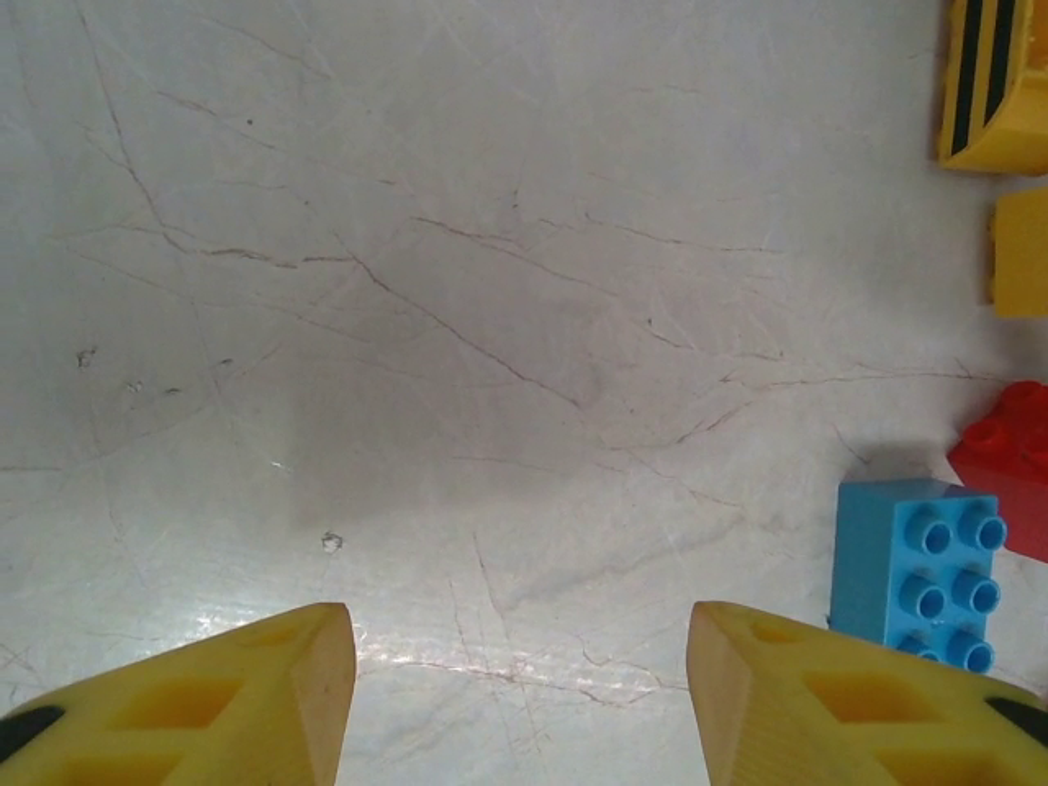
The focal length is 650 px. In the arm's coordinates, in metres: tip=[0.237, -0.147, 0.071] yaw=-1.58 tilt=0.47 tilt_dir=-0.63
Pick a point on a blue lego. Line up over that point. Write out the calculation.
Blue lego: at (907, 565)
Going straight down, the gripper lands at: (449, 533)
Offset right in the picture ≈ 0.108 m
Offset up in the picture ≈ -0.012 m
Picture right, in the arm's axes = (cos(yaw), sin(yaw)) = (cos(-1.58), sin(-1.58)) = (-0.009, -1.000)
Picture up, in the arm's axes = (-sin(yaw), cos(yaw)) = (1.000, -0.009)
Move = offset right · picture right + offset up · picture up = 0.108 · (-0.009, -1.000) + (-0.012) · (1.000, -0.009) = (-0.013, -0.108) m
Target = tip + move = (0.237, -0.147) + (-0.013, -0.108) = (0.224, -0.255) m
Distance to move = √((-0.013)² + (-0.108)²) = 0.109 m
Already lined up (within 0.02 m)? 0.109 ≥ 0.02, so no
